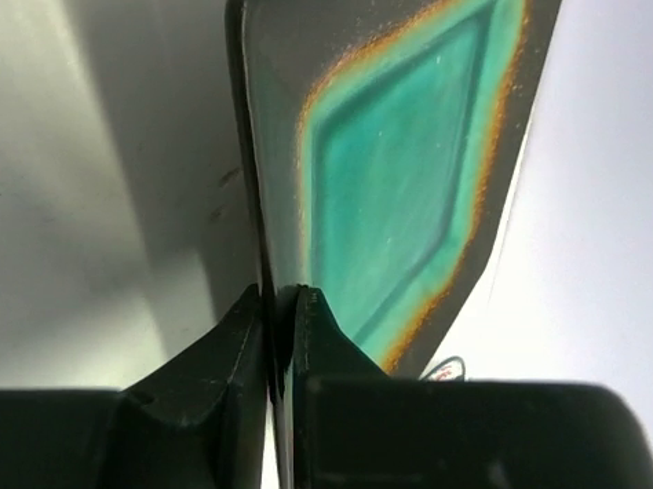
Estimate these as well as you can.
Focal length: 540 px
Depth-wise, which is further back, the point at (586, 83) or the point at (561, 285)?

point at (561, 285)

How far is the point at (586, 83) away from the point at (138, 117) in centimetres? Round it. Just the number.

27

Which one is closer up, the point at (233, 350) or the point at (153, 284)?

point at (233, 350)

